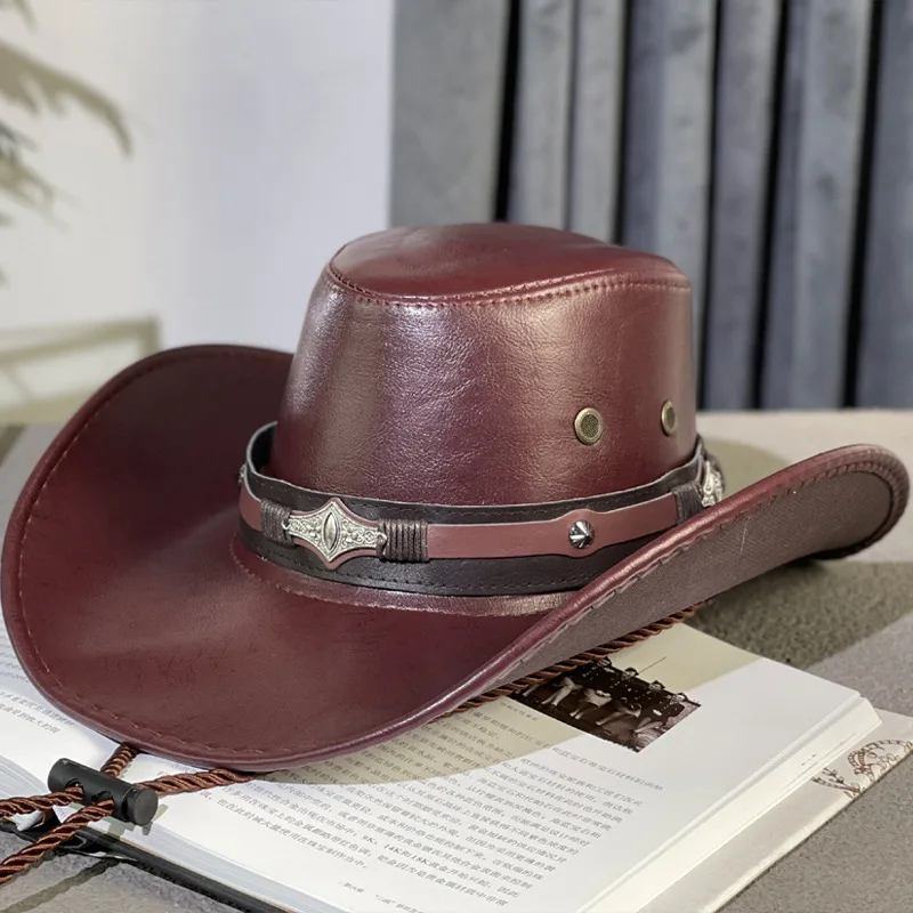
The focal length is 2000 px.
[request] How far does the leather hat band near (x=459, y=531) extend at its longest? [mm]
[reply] 196 mm.
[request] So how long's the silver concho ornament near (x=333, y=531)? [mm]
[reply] 41 mm.
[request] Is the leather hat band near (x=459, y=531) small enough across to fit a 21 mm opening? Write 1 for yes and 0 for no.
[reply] 0
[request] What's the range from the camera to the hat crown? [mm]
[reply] 810 mm.
